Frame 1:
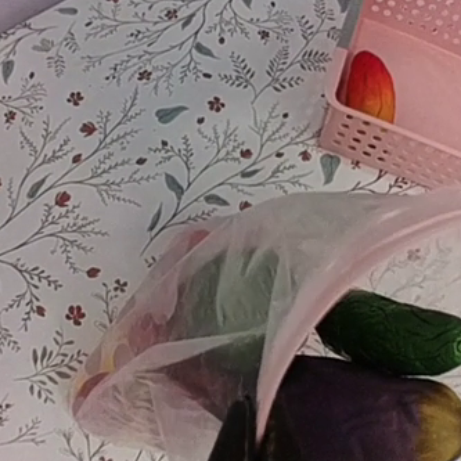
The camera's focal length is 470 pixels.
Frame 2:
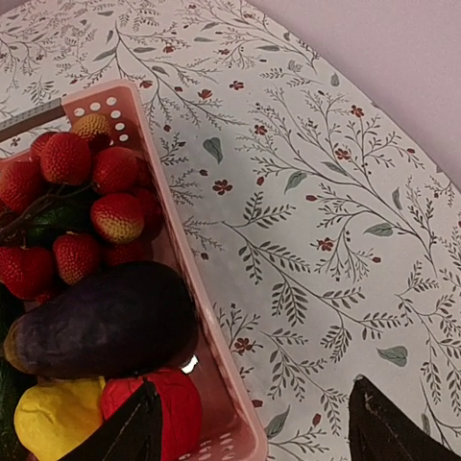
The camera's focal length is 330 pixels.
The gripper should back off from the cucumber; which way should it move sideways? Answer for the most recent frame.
right
